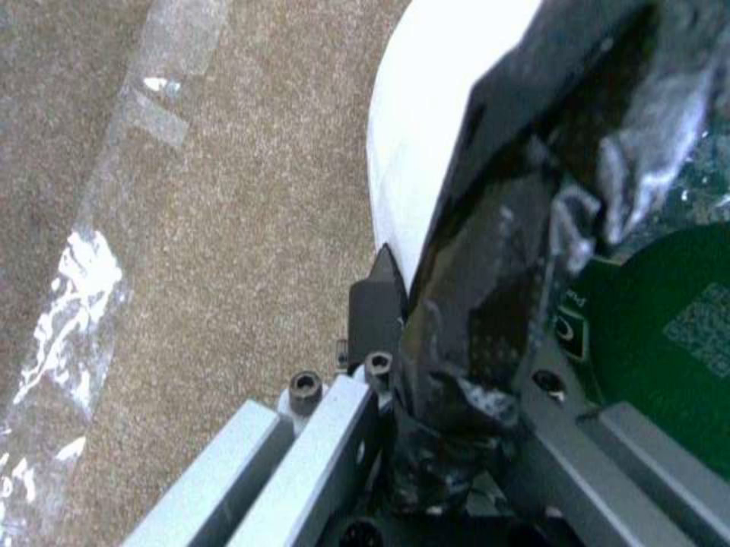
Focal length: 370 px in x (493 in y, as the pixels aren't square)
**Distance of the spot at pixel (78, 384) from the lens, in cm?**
Depth: 26.5 centimeters.

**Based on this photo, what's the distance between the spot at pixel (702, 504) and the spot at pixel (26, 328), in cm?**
I'd say 35.1 centimeters.

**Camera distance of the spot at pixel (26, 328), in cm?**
25.6 centimeters or so.

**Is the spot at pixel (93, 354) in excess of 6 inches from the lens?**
Yes

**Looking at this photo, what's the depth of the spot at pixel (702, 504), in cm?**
Depth: 6.1 centimeters.

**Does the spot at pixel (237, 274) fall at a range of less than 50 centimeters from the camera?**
Yes

